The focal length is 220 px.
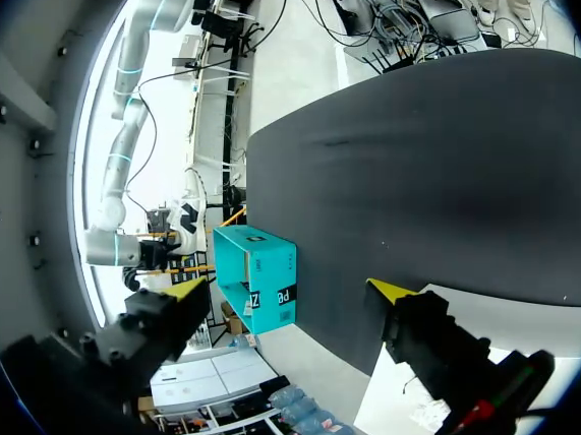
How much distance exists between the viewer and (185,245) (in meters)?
0.64

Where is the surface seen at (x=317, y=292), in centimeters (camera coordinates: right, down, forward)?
(7.8, 21.0, 57.3)

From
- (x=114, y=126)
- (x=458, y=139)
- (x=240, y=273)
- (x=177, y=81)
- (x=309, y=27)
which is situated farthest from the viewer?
(x=177, y=81)

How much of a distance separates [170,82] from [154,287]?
317.6cm

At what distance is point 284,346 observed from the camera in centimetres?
234.5

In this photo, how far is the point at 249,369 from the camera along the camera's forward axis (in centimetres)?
261.7

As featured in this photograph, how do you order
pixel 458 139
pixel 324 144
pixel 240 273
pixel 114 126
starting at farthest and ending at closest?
pixel 114 126
pixel 240 273
pixel 324 144
pixel 458 139

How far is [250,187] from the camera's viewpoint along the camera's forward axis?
904 mm

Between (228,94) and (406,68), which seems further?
(228,94)

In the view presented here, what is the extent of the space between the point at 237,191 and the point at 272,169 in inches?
79.58

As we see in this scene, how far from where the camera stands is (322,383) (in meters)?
1.75

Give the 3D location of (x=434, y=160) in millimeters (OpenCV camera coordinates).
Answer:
(244, -93, 291)

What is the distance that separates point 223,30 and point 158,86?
1344 mm

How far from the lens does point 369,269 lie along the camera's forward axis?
16.78 inches

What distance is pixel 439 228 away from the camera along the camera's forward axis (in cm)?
29.7

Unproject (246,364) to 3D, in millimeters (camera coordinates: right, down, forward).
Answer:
(-655, 2300, 2715)

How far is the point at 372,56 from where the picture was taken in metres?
0.86

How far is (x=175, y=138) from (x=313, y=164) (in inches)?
119.34

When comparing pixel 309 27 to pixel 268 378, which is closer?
pixel 309 27

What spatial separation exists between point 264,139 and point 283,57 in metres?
1.88

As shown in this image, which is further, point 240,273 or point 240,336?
point 240,336

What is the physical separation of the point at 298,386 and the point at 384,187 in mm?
2837

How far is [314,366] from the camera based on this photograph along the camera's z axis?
6.068ft
